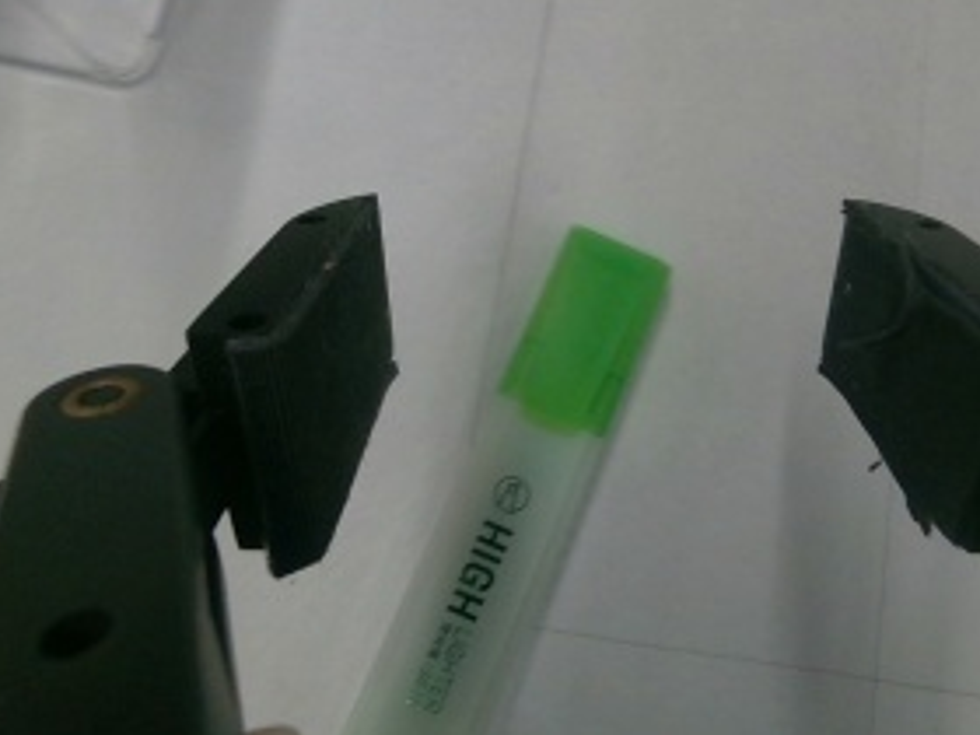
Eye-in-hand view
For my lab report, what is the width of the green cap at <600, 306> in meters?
around 0.023 m

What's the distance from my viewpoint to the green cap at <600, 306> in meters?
around 0.157 m

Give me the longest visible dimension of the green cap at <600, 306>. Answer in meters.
around 0.041 m

